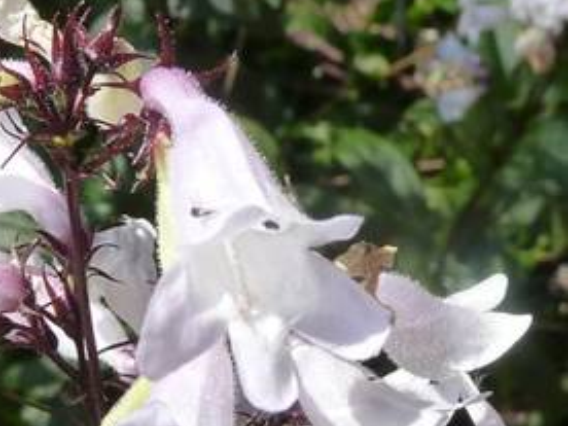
From where the picture was taken, the white tubular flower at pixel 241,258 is about 17.1 cm away.
The camera depth at the hairy stem is 19.0 cm.
The vector from the white tubular flower at pixel 241,258 to the hairy stem at pixel 83,295 has a length of 2.2 cm.
The camera depth at the surface at 270,379 is 16.7 cm.
Of the surface at 208,313 and the surface at 3,180, the shallower in depth is the surface at 208,313.
The surface at 175,83 appears at a camera distance of 17.7 cm.
